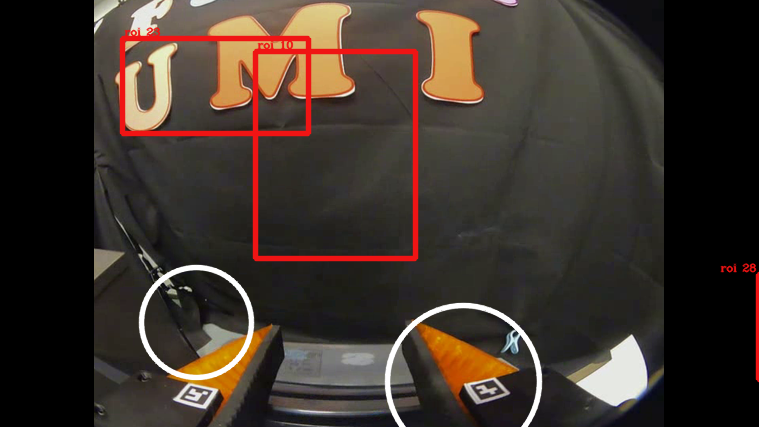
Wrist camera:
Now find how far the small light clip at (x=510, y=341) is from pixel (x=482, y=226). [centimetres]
80.0 cm

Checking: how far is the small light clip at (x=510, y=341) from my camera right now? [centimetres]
98.1 cm

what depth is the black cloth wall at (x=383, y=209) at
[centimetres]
67.4 cm

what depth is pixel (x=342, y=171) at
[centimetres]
61.9 cm

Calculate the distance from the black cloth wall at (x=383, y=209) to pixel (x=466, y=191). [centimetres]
23.3 cm

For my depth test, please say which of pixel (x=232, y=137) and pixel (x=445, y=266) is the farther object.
pixel (x=445, y=266)

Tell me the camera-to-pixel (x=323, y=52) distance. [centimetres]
47.4 cm

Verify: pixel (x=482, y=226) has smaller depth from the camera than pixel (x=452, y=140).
no

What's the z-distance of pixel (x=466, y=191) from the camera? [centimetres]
66.2 cm

